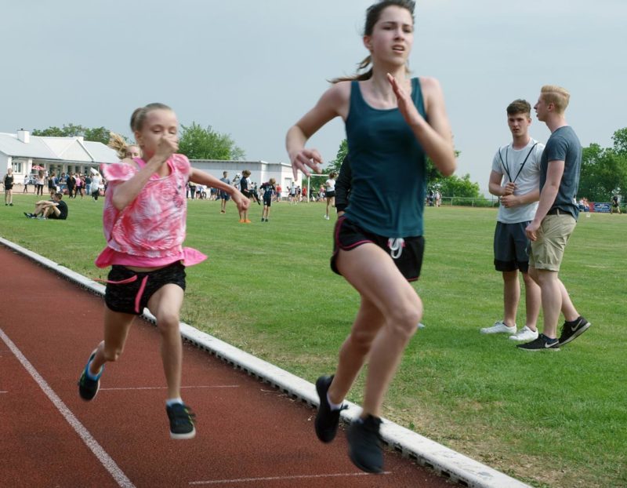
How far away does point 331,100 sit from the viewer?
4.36 meters

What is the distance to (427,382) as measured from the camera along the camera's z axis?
6.66 m

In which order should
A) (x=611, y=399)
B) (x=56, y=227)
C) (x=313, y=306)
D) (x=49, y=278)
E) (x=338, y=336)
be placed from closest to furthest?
(x=611, y=399), (x=338, y=336), (x=313, y=306), (x=49, y=278), (x=56, y=227)

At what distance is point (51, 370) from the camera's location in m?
7.11

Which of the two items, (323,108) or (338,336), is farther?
(338,336)

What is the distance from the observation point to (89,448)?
505cm

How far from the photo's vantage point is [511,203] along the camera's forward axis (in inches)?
332

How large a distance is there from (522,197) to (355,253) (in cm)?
465

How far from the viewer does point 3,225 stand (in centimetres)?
2539

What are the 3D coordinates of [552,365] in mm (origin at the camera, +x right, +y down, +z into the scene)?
(2060, 1042, 7355)

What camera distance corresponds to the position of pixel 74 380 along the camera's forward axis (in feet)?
22.4

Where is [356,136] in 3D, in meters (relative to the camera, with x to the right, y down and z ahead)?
(0.21, -0.53, 4.18)

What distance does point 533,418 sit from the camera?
5664 millimetres

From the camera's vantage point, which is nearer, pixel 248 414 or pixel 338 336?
pixel 248 414

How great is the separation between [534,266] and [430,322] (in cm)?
178

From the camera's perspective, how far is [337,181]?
8.62 m

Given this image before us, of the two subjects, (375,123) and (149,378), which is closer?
(375,123)

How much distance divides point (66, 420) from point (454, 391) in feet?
9.10

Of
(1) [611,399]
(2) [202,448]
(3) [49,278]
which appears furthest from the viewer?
(3) [49,278]

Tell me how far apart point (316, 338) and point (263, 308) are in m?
1.95

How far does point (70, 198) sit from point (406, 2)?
53583 mm

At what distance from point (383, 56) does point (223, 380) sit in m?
3.55

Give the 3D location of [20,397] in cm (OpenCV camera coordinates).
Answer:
(-211, 110, 616)
